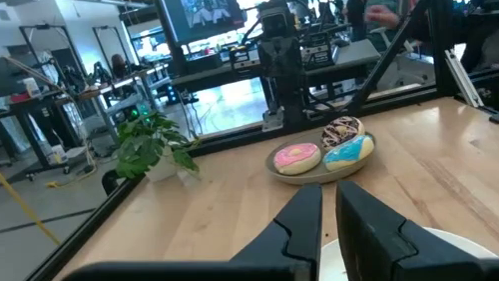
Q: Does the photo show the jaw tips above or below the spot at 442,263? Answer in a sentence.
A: The jaw tips appear above the spot at 442,263 in the photo.
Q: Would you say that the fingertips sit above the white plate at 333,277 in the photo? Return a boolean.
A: True.
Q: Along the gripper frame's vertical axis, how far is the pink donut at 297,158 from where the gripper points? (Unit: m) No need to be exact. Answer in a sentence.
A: The up/down move of the end effector in its own frame that lines it up with the pink donut at 297,158 is 0.16 m down.
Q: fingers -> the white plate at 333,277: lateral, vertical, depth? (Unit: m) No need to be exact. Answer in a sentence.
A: To touch the white plate at 333,277, the robot must shift its gripper 0.03 m to the right, 0.19 m down and 0.16 m forward.
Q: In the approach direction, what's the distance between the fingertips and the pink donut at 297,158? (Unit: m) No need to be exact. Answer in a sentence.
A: The remaining forward travel before the fingers are even with the pink donut at 297,158 is 0.38 m.
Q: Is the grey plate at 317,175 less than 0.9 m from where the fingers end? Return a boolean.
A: True
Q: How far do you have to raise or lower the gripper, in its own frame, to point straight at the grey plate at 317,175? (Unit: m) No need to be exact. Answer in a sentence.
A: The gripper's vertical error to the grey plate at 317,175, expressed in its own frame, is 0.17 m down.
